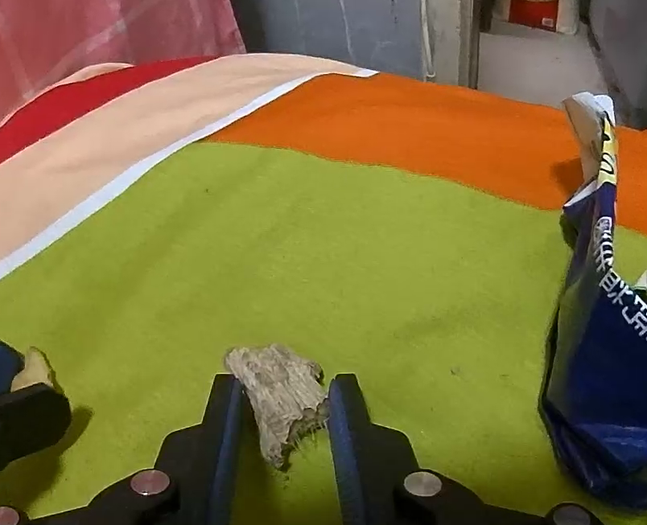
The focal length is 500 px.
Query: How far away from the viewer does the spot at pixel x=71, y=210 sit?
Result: 17.0 cm from the camera.
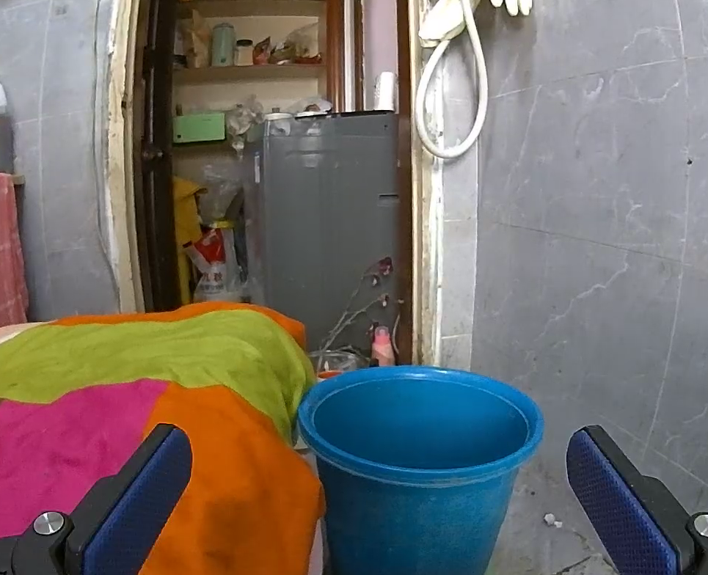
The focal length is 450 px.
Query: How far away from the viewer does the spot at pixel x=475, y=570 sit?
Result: 43.3 cm from the camera.
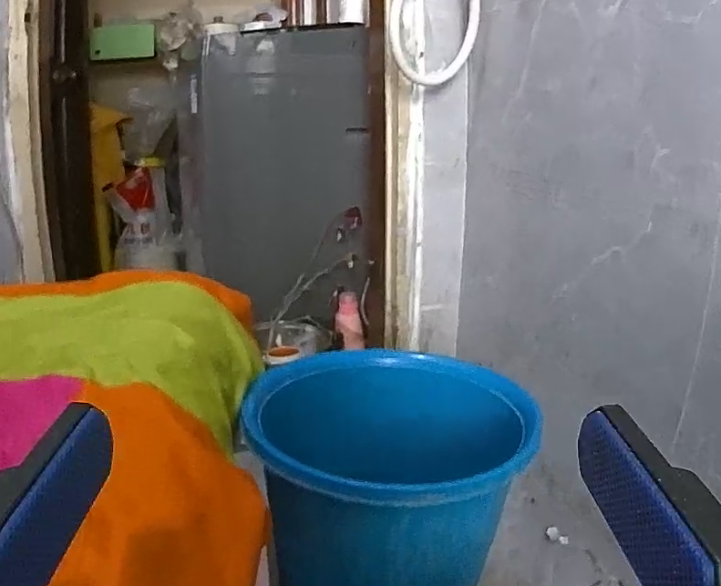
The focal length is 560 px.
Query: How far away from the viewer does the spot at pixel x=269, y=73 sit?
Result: 127.0 cm from the camera.
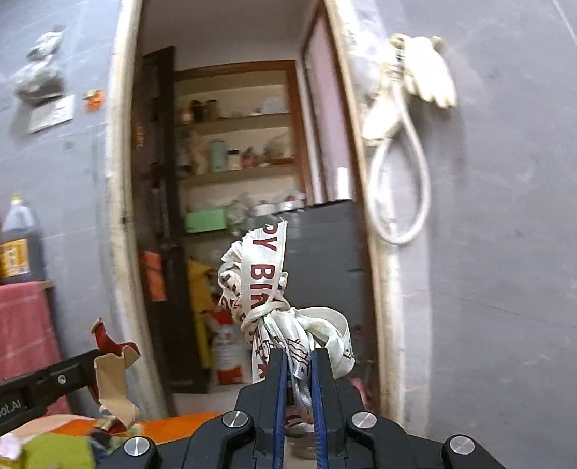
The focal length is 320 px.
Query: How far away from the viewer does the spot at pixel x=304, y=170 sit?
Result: 208.1 cm from the camera.
